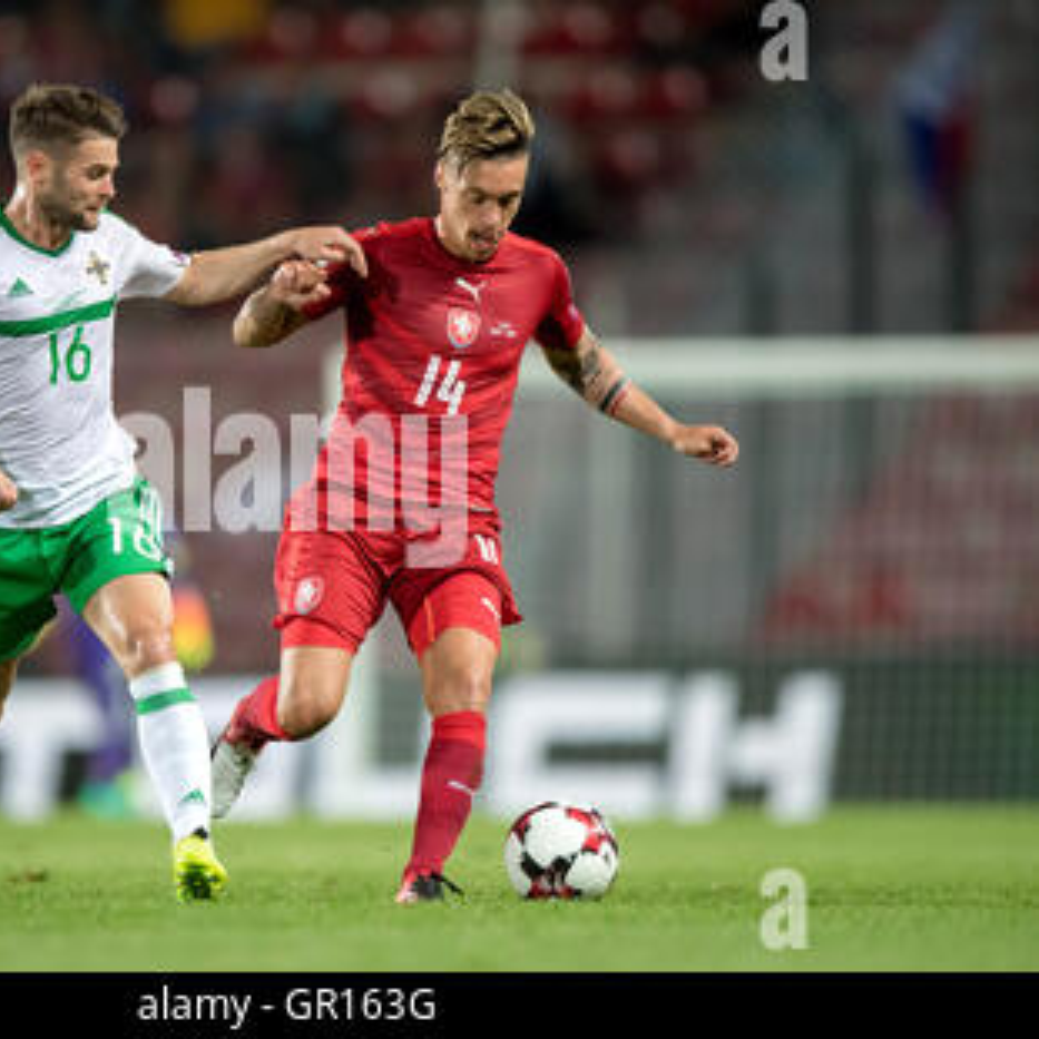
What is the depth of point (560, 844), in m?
14.52
